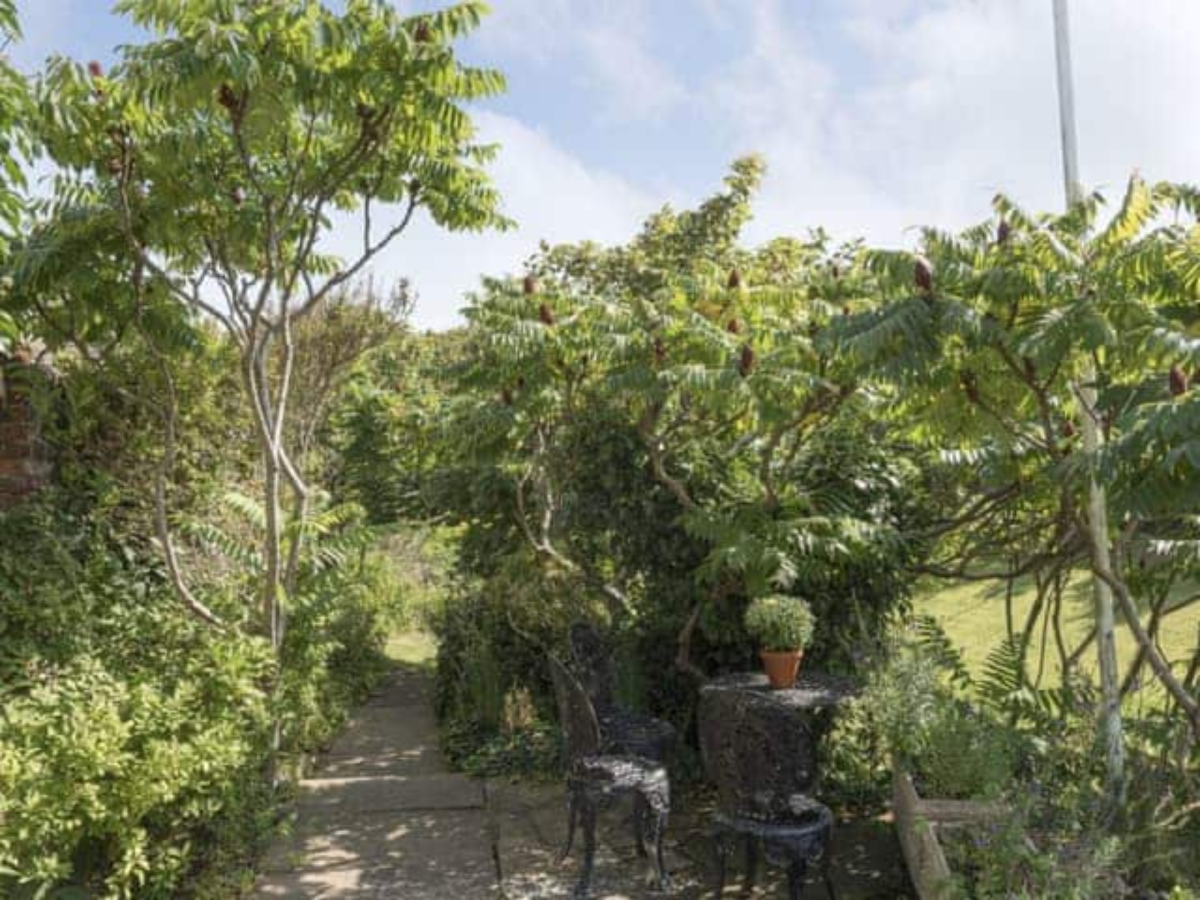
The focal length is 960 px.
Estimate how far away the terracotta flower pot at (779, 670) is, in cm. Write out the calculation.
Edge pixels: (760, 656), (803, 656)
Real span ≈ 23.6 cm
Span in the image = 803 - 760 = 43 px
Distance = focal length * real span / span in the image = 960 * 23.6 / 43 = 526.9 cm
